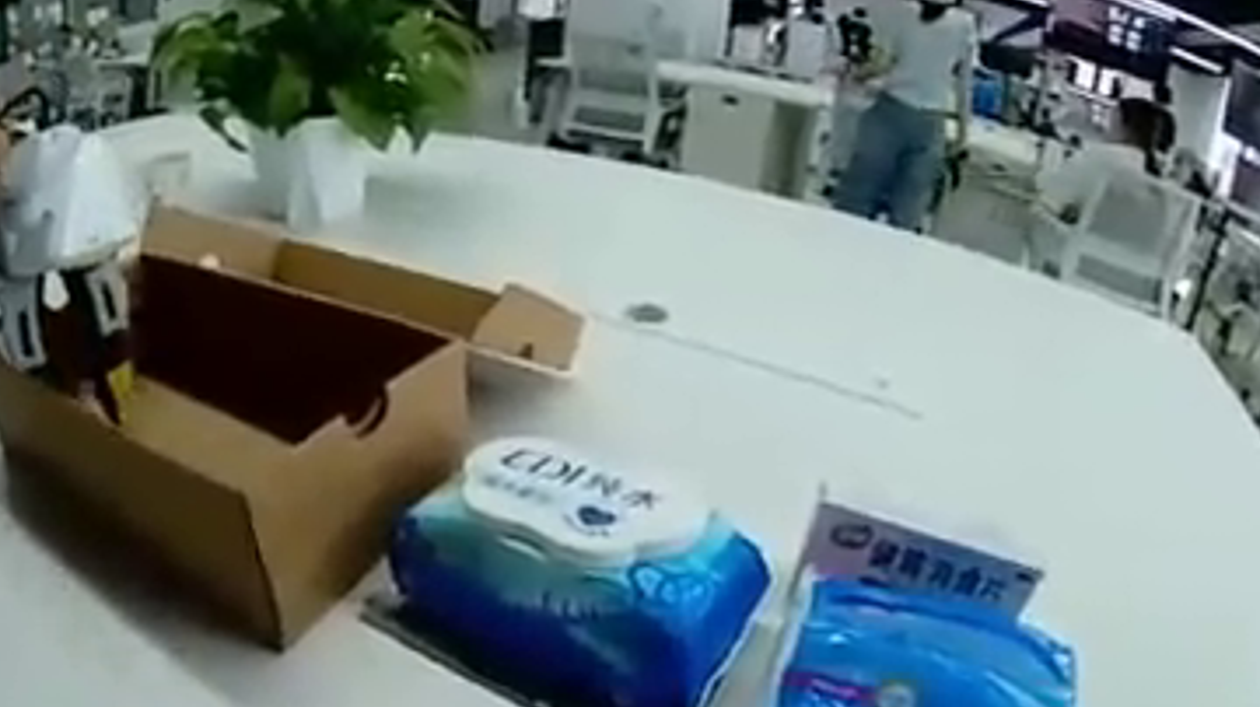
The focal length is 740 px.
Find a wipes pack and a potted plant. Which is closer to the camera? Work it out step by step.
Wipes pack: pixel (582, 586), depth ≈ 27.2 cm
Potted plant: pixel (334, 61), depth ≈ 71.0 cm
Depths: 27.2 < 71.0
Answer: wipes pack
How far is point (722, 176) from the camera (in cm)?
324.4
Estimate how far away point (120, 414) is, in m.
0.42
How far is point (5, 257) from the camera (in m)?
0.30
